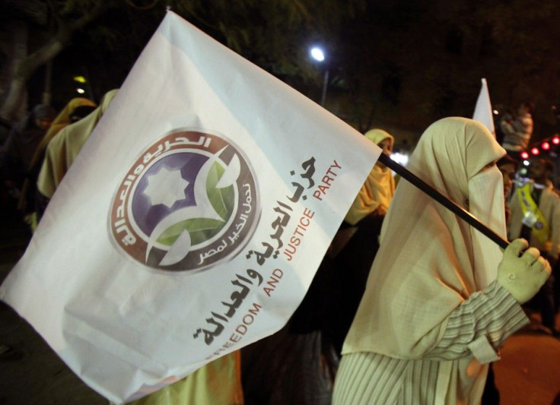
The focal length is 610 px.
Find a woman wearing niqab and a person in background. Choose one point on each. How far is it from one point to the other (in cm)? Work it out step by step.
Woman wearing niqab: at (436, 282), depth ≈ 128.6 cm
Person in background: at (362, 235), depth ≈ 244.1 cm
Difference in the image plane ≈ 3.7 cm
Depth difference = 244.1 − 128.6 = 115.5 cm
Straight-line distance = √(difference in the image plane² + depth difference²) = √(3.7² + 115.5²) = 115.6 cm
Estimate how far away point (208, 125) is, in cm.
114.8
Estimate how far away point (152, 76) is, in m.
1.152
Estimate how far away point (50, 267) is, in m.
1.123
